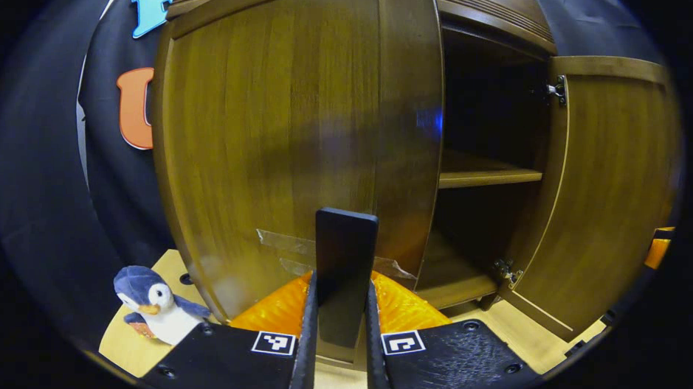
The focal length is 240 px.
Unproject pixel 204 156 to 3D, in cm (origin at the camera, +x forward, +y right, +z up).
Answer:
(18.0, -12.7, 3.5)

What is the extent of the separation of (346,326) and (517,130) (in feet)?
1.353

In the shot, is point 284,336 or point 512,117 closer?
point 284,336

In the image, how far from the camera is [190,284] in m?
0.473

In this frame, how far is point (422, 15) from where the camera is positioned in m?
0.091

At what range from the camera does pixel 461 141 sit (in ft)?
1.599

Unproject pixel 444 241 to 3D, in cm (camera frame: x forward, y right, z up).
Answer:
(58.6, 26.1, -14.8)

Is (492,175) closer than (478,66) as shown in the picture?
Yes

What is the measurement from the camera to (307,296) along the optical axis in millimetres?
102

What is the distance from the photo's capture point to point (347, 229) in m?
0.100

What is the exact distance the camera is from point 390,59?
107mm

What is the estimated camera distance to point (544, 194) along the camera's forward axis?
0.905 feet

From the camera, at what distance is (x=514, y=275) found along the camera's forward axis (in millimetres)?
339

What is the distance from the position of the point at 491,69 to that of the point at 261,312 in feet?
1.692

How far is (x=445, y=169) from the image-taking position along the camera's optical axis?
0.294 m

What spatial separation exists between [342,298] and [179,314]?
0.359 meters

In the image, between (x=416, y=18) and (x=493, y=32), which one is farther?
(x=493, y=32)

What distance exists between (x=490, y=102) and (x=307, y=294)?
0.479 metres

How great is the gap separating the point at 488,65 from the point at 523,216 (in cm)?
31.8

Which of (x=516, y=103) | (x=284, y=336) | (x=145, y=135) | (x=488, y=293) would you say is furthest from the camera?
(x=145, y=135)

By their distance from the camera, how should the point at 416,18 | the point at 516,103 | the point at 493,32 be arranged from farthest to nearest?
the point at 516,103 > the point at 493,32 > the point at 416,18

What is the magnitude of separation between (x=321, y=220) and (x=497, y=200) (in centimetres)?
43.6

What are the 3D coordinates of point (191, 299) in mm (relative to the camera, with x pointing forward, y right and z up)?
(421, -361, -297)
